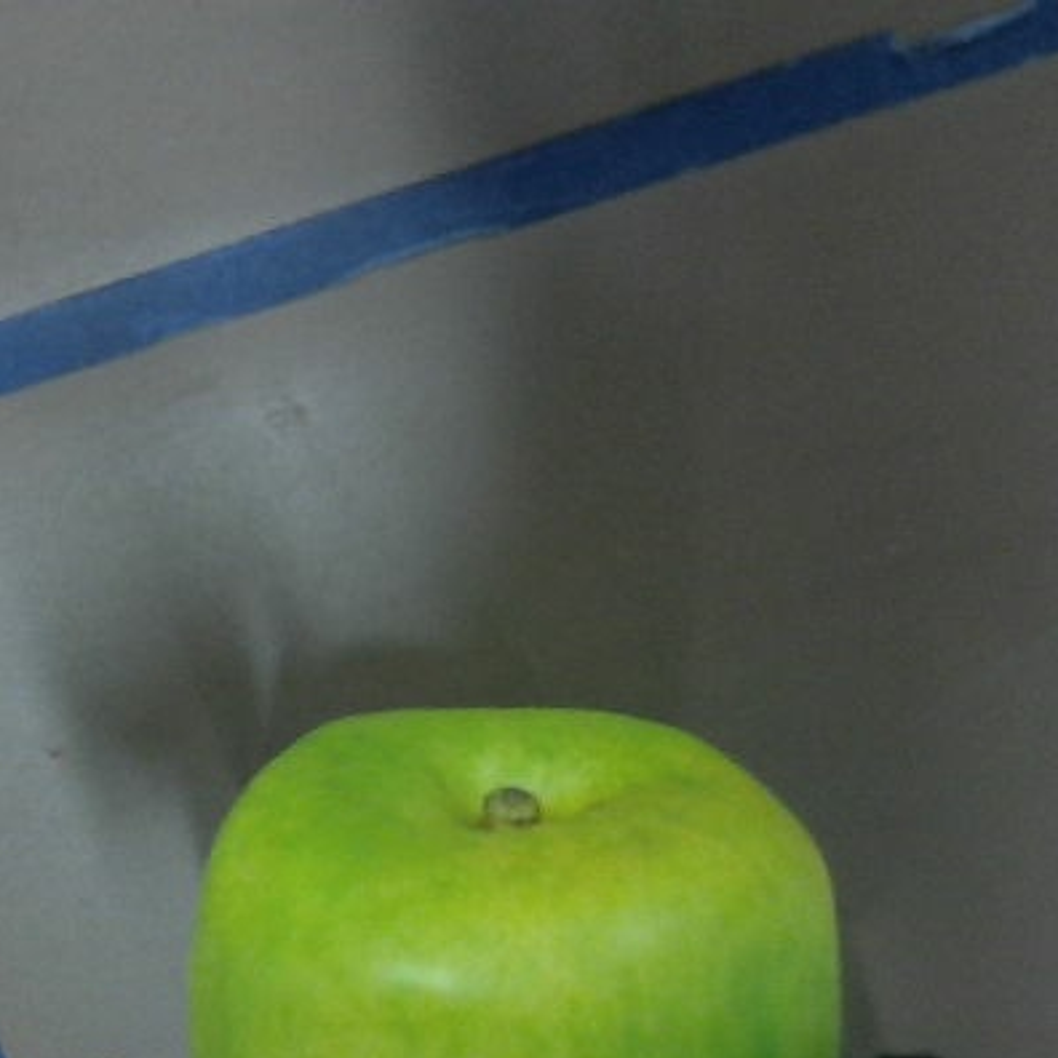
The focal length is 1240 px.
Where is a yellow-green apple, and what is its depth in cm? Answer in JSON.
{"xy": [516, 989], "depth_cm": 12.3}
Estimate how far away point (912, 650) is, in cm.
18.3
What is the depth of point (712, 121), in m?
0.17
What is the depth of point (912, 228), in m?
0.17
